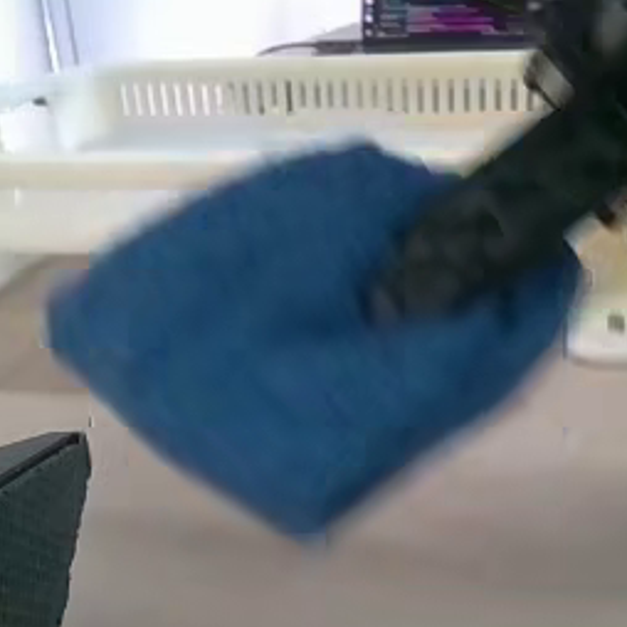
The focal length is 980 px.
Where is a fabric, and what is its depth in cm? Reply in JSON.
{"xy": [223, 336], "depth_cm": 19.6}
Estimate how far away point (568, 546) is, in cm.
28.9
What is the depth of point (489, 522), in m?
0.304
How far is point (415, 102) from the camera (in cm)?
60.1
